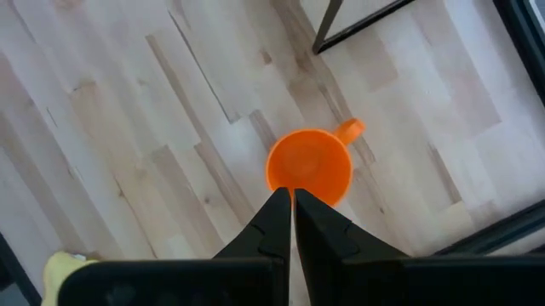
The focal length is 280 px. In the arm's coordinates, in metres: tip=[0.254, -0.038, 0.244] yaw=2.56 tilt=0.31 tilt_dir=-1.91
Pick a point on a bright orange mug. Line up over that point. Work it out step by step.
Bright orange mug: at (309, 166)
Where the gripper would land: (294, 154)
Gap right in the picture ≈ 0.019 m
Gap up in the picture ≈ -0.014 m
Picture right, in the arm's axes = (cos(yaw), sin(yaw)) = (cos(2.56), sin(2.56)) = (-0.836, 0.549)
Picture up, in the arm's axes = (-sin(yaw), cos(yaw)) = (-0.549, -0.836)
Move = gap right × picture right + gap up × picture up = 0.019 × (-0.836, 0.549) + (-0.014) × (-0.549, -0.836) = (-0.008, 0.022) m
Target = tip + move = (0.254, -0.038) + (-0.008, 0.022) = (0.246, -0.016) m
Length of the move = √((-0.008)² + 0.022²) = 0.023 m
Lined up before moving (within 0.02 m)? 0.023 ≥ 0.02, so no
